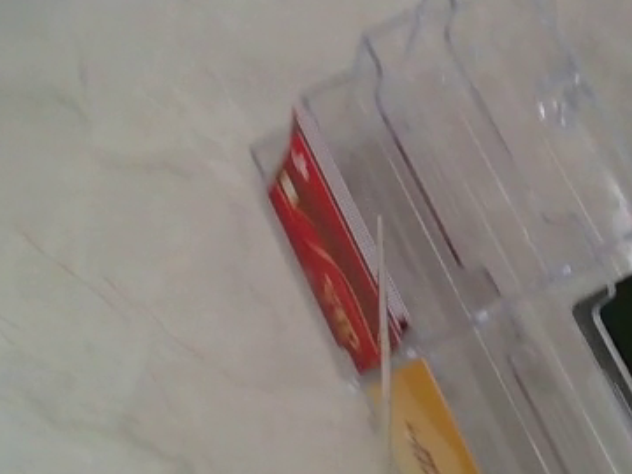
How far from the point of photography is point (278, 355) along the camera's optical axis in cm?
28.1

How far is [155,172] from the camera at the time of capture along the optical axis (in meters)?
0.306

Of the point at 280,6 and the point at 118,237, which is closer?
the point at 118,237

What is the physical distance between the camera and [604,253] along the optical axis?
278mm

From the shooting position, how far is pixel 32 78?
0.323 metres

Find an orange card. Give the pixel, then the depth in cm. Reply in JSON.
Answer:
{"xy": [441, 460], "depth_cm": 22.5}

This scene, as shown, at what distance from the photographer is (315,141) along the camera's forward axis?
244 mm

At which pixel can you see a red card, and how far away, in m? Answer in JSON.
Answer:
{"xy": [327, 258], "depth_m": 0.257}

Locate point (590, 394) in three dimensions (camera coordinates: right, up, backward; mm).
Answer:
(88, -50, -210)

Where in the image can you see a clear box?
[511,127]

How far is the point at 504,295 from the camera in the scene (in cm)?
26.8

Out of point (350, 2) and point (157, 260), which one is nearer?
point (157, 260)

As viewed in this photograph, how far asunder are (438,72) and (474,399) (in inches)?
5.80

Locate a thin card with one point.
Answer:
(385, 385)

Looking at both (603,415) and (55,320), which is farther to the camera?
(55,320)

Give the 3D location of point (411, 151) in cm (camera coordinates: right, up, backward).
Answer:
(4.2, 3.6, -29.7)

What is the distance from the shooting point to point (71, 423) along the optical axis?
281mm

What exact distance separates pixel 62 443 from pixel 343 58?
200 mm

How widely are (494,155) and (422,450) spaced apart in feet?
0.431

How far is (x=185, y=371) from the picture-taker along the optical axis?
28.3 centimetres

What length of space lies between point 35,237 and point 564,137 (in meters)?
0.230
